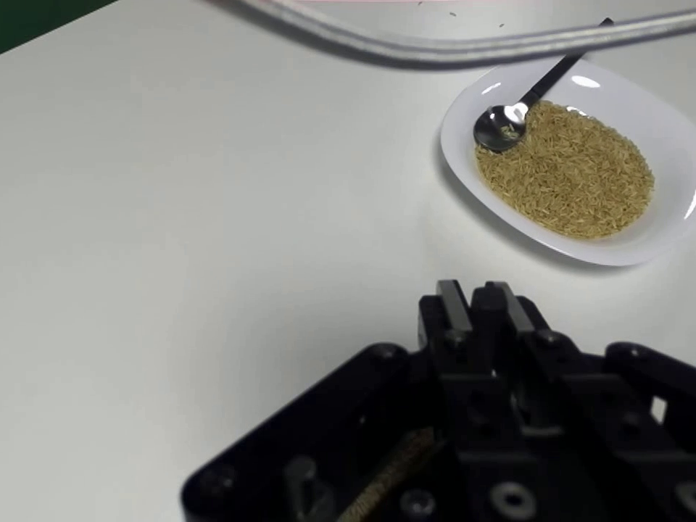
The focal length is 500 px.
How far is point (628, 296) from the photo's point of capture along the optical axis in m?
0.365

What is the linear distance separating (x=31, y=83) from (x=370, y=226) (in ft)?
1.091

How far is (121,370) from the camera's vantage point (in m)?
0.331

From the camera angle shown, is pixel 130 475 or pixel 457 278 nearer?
pixel 130 475

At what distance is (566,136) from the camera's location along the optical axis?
437mm

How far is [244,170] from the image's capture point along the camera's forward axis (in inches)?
16.45

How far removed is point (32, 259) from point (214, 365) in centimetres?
15.8

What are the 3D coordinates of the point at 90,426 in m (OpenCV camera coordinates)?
(-0.156, 0.101, 0.312)

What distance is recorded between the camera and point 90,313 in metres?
0.350

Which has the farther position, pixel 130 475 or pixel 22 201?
pixel 22 201

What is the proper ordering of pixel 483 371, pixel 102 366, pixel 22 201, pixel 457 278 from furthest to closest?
pixel 22 201 → pixel 457 278 → pixel 102 366 → pixel 483 371

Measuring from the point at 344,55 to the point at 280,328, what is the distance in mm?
293

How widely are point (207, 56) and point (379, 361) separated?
45.6cm

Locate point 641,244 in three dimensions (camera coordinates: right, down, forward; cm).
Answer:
(22.2, -1.2, 36.2)

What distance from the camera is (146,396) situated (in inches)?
12.71

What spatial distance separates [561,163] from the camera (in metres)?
0.413

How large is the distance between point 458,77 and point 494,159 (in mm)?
118

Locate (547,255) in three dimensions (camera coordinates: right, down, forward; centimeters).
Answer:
(15.7, -0.4, 38.2)

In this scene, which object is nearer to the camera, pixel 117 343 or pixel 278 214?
pixel 117 343

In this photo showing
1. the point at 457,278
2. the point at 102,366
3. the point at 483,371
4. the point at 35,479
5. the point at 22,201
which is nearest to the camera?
the point at 483,371

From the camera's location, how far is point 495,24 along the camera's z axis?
53.4 centimetres

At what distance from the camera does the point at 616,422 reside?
88mm

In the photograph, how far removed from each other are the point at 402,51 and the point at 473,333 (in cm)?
43.3
